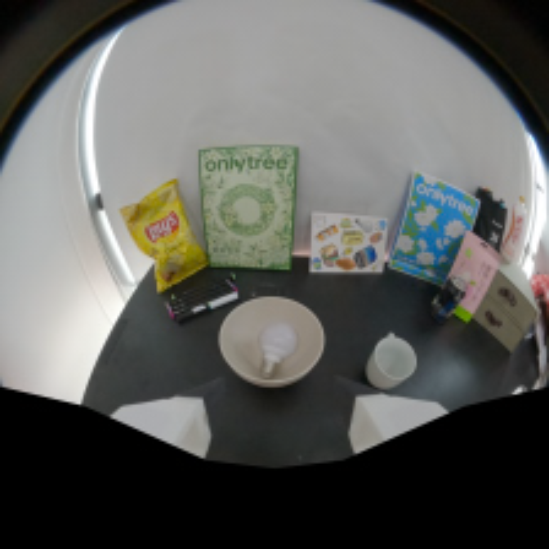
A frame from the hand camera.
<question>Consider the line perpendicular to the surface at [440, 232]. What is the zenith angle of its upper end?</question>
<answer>about 89°</answer>
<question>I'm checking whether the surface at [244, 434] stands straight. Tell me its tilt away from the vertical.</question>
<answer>about 90°</answer>
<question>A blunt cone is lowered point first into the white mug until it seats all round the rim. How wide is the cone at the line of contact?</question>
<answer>about 3 in</answer>
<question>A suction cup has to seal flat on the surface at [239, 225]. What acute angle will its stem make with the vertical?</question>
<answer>about 84°</answer>
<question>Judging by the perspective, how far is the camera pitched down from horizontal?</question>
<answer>about 39°</answer>
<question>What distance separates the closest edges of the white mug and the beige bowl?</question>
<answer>about 3 in</answer>
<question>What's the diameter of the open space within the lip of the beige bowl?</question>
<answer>about 5 in</answer>
